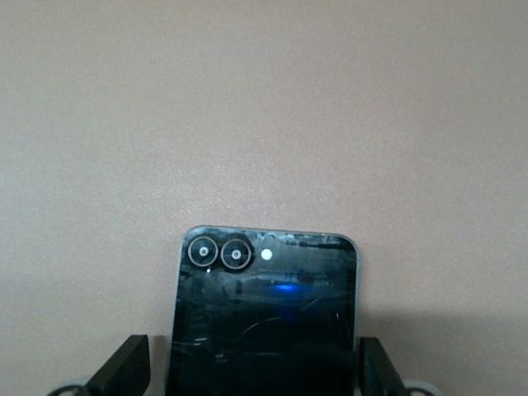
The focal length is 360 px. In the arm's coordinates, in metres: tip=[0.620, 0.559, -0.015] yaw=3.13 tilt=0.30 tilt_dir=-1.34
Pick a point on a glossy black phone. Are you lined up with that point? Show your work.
Glossy black phone: at (263, 353)
Going straight down, the gripper lands at: (257, 346)
Offset right in the picture ≈ 0.005 m
Offset up in the picture ≈ 0.000 m
Picture right, in the arm's axes = (cos(yaw), sin(yaw)) = (cos(3.13), sin(3.13)) = (-1.000, 0.012)
Picture up, in the arm's axes = (-sin(yaw), cos(yaw)) = (-0.012, -1.000)
Move = offset right × picture right + offset up × picture up = 0.005 × (-1.000, 0.012) + 0.000 × (-0.012, -1.000) = (-0.005, 0.000) m
Goal = tip + move = (0.620, 0.559) + (-0.005, 0.000) = (0.615, 0.559) m
Length of the move = √((-0.005)² + 0.000²) = 0.005 m
Lined up (within 0.02 m)? 0.005 < 0.02, so yes
